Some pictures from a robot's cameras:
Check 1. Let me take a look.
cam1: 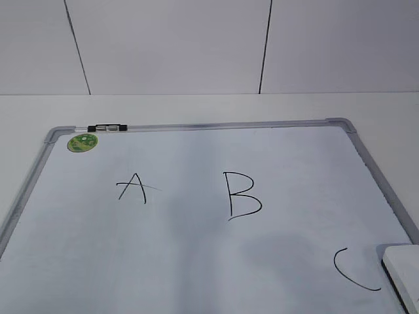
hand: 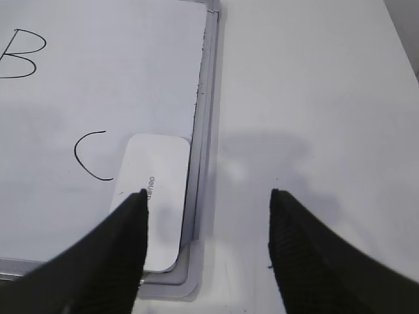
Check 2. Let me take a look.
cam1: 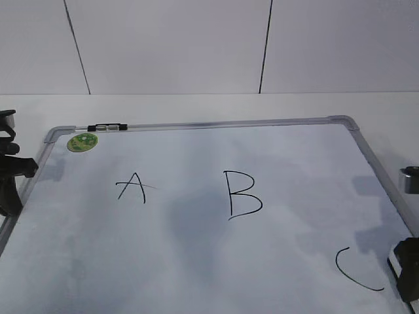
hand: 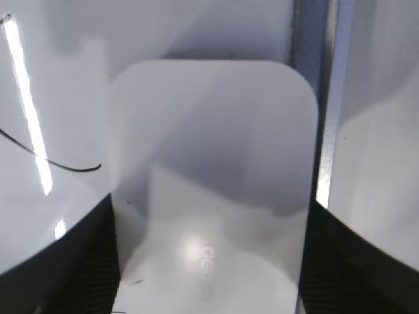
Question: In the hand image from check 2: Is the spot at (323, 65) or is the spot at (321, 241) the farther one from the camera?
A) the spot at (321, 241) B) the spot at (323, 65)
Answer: B) the spot at (323, 65)

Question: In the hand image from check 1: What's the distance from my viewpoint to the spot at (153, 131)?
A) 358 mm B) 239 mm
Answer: A) 358 mm

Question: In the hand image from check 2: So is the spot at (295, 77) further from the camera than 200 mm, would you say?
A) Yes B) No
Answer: B) No

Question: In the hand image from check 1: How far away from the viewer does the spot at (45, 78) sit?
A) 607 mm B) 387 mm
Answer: B) 387 mm

